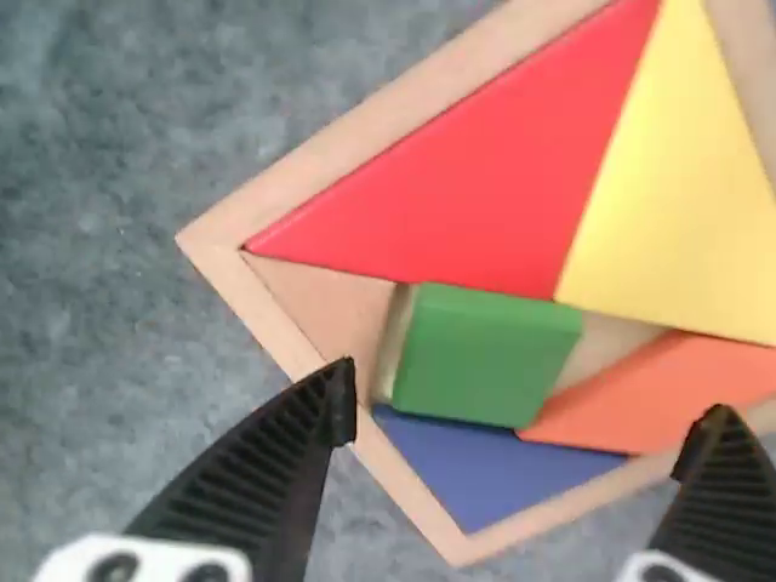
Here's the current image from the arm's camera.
(1) Someone sharing the camera's viewpoint is told to glance toward the yellow triangle near 674,247. With 12 o'clock straight ahead, should they glance nearer 9 o'clock or 3 o'clock?
Solution: 3 o'clock.
(2) If I'm facing the camera, should I look to my left or right of the green square to find the yellow triangle near 674,247?
Solution: Left.
